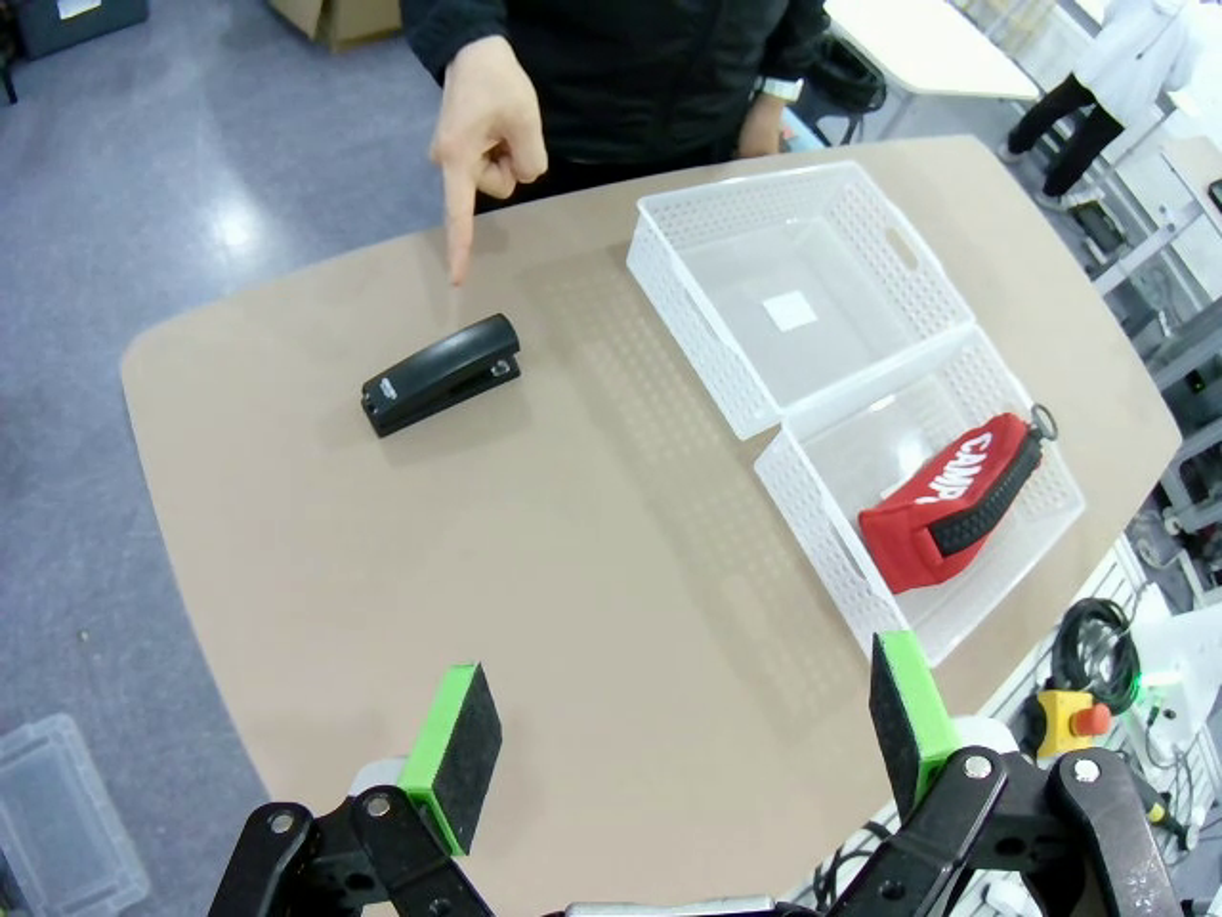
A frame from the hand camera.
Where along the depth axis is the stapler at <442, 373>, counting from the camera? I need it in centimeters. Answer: 46.0 centimeters.
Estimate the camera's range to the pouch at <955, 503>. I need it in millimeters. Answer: 486 millimeters.
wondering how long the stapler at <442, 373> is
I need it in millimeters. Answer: 118 millimeters.
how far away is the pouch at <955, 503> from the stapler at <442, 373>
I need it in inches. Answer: 15.3 inches.
